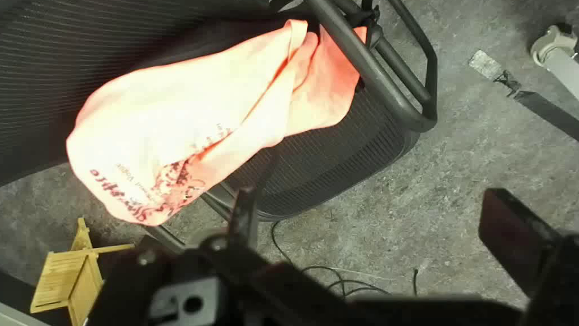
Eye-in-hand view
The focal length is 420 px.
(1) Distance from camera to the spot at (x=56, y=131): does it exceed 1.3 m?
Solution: Nope
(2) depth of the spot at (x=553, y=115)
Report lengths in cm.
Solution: Its depth is about 120.8 cm.
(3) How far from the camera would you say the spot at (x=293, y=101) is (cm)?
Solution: The camera is 51.4 cm from the spot at (x=293, y=101).
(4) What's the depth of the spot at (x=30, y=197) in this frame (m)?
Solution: The depth is 2.046 m.
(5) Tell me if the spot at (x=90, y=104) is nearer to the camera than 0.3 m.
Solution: Nope
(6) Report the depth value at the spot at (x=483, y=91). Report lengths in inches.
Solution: Roughly 47.5 in from the viewpoint.
